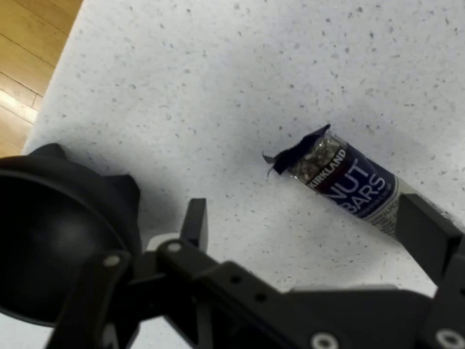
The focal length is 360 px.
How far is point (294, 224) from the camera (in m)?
0.25
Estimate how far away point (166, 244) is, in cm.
11.7
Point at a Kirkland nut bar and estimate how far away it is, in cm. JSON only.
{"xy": [328, 165], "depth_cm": 20.6}
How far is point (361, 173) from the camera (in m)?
0.21
